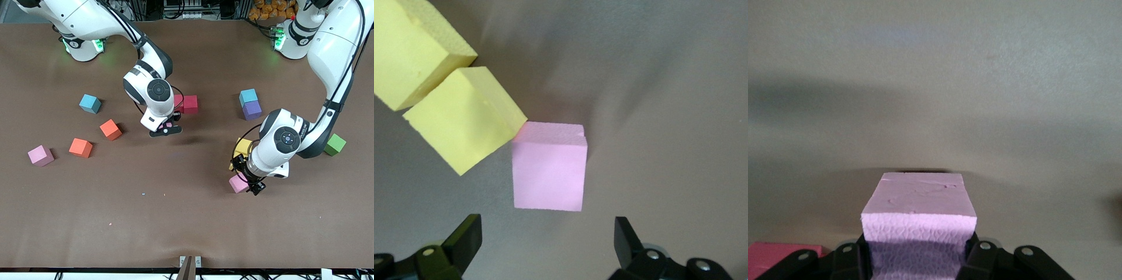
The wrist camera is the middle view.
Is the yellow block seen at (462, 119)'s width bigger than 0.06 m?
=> yes
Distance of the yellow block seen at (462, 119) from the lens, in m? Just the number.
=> 0.170
